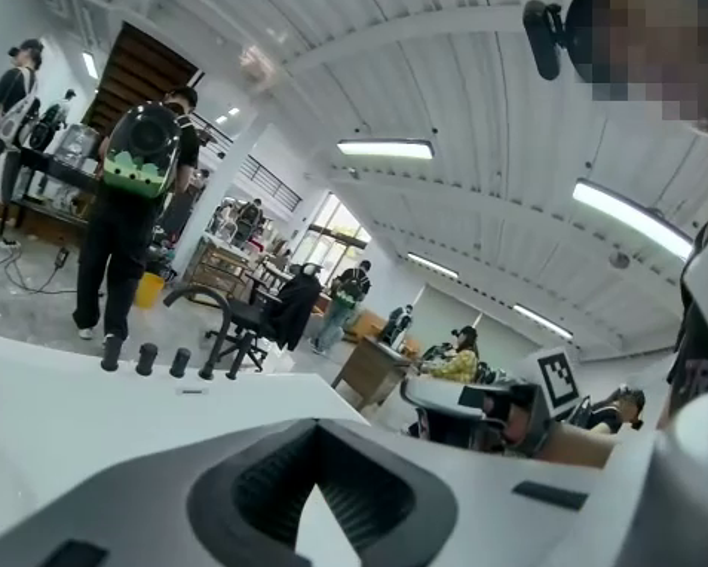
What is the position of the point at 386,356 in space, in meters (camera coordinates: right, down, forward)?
(0.321, 0.686, 2.064)

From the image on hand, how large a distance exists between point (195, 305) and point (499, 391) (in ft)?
8.687

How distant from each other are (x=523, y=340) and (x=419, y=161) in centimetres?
341.9

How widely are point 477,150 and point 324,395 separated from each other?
2.301 meters

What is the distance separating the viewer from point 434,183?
2.580 m

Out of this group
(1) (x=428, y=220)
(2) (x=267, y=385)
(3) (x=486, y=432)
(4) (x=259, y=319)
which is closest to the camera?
(3) (x=486, y=432)

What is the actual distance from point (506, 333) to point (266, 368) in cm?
397.5

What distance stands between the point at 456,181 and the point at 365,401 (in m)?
2.505

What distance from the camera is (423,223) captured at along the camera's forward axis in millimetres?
3619

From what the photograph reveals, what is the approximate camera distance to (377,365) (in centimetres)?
208.3

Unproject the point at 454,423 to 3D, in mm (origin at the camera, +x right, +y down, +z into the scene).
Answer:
(101, 129, 186)

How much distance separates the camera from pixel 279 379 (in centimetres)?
84.4

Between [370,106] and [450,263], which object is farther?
[450,263]

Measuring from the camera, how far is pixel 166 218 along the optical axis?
2221 mm

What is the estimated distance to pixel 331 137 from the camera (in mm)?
2700

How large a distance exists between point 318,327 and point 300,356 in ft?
2.806

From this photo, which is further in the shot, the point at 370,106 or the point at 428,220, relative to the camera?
the point at 428,220

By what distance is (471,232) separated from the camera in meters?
3.094

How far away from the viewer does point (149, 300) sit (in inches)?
55.61

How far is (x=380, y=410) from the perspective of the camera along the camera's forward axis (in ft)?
8.005

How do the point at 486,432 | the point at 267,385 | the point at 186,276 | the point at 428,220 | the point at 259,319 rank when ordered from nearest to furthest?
1. the point at 486,432
2. the point at 267,385
3. the point at 259,319
4. the point at 186,276
5. the point at 428,220

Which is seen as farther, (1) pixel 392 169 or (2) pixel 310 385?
(1) pixel 392 169

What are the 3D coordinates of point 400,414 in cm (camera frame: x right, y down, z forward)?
(63.8, 165.6, 260.5)
